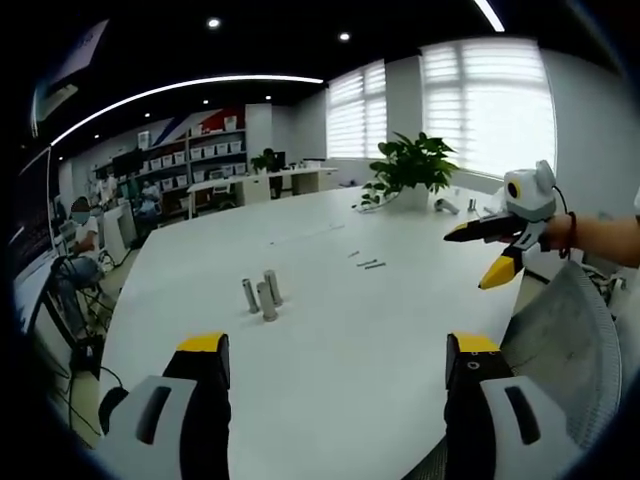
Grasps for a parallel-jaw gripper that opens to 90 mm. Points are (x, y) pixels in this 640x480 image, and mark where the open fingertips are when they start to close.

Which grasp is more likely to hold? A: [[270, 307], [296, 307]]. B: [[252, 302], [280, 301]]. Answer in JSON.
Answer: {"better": "B", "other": "finger_hits_object"}

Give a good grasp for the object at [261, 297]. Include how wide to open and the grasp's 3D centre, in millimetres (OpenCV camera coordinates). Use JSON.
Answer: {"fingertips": [[253, 303], [278, 297]], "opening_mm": 41, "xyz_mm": [-106, 88, 308]}

